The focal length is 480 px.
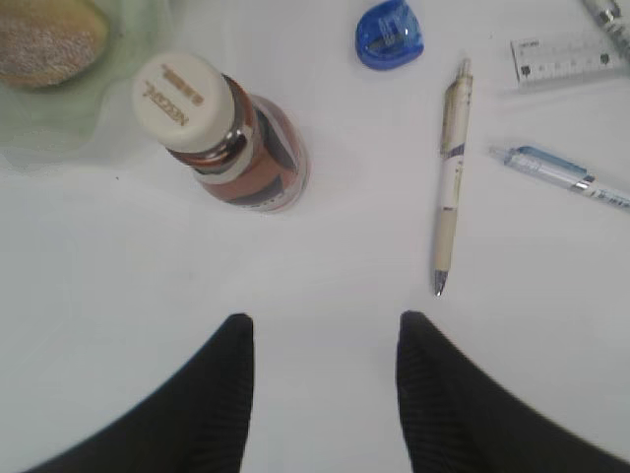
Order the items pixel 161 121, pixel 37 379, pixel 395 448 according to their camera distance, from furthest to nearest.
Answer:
pixel 37 379
pixel 395 448
pixel 161 121

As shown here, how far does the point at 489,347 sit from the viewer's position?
0.304m

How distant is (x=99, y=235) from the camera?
1.076 feet

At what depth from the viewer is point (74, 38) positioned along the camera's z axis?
11.37 inches

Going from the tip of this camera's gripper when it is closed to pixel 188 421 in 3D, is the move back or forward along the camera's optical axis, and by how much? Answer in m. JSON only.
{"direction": "back", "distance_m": 0.047}

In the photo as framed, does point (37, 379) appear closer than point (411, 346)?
No

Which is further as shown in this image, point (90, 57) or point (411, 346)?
point (90, 57)

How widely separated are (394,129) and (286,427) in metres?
0.203

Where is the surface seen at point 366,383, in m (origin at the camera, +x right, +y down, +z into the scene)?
(0.033, 0.104, 0.310)

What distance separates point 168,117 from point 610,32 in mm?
277

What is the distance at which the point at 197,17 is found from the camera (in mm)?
325

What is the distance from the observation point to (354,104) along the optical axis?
1.032 ft

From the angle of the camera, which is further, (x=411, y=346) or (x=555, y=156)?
(x=555, y=156)

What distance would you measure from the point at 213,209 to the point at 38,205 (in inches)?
4.74

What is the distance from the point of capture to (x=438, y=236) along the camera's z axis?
0.303 metres

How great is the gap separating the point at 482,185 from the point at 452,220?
0.104 feet

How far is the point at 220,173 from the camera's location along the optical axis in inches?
7.91

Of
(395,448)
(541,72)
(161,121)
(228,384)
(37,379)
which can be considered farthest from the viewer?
(37,379)

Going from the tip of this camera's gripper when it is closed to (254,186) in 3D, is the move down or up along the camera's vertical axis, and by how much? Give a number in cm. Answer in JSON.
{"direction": "up", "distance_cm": 4.7}

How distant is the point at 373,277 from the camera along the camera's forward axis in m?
0.311

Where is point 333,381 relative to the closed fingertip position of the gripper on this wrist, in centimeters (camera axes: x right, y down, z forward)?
(0.9, 7.2, 19.1)

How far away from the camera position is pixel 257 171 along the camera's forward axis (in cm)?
21.6

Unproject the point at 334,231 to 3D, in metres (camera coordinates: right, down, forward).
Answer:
(0.012, 0.007, 0.314)

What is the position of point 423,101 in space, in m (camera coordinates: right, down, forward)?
(0.069, -0.076, 0.311)

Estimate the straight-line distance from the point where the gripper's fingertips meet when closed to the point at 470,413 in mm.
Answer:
50
